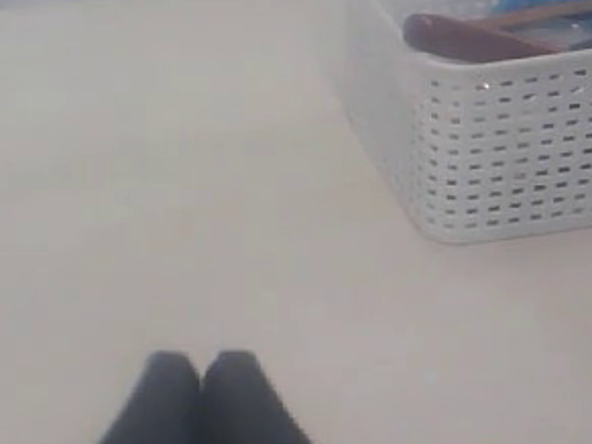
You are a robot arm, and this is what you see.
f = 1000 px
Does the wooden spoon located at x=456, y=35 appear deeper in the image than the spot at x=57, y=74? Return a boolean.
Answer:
false
